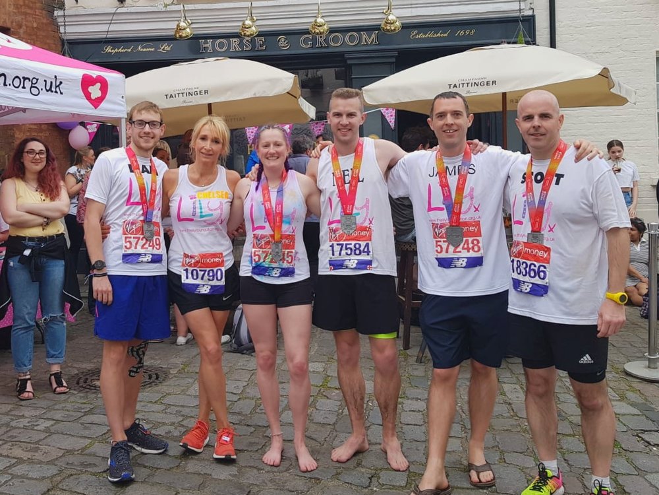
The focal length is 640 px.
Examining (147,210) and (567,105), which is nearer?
(147,210)

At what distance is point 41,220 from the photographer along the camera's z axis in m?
5.02

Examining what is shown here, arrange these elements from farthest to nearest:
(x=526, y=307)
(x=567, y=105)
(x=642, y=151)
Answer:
(x=642, y=151), (x=567, y=105), (x=526, y=307)

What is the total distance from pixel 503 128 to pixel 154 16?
6.64 metres

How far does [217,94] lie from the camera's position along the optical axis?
6.05 meters

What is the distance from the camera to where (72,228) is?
8312 millimetres

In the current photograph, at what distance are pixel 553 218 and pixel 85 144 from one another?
897 centimetres

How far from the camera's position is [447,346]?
330cm

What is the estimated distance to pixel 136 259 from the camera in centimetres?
355

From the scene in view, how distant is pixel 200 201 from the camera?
364 cm

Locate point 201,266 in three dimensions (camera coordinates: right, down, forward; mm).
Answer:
(-728, 107, 3625)

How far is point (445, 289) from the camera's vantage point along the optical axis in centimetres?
328

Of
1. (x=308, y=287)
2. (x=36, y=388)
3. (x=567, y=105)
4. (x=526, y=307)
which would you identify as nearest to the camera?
(x=526, y=307)

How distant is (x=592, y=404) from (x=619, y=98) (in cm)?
489

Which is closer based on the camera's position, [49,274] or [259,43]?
[49,274]

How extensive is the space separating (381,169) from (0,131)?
8.31 m

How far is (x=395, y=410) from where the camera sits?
12.0 feet

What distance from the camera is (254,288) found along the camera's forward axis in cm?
359

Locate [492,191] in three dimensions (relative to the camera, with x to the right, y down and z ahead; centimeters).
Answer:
(85, -29, 331)

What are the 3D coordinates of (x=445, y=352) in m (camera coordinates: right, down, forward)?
(0.60, 0.55, 3.30)

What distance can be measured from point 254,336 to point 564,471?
1.87 metres

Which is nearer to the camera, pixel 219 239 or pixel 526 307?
pixel 526 307

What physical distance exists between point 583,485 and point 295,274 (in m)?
1.89
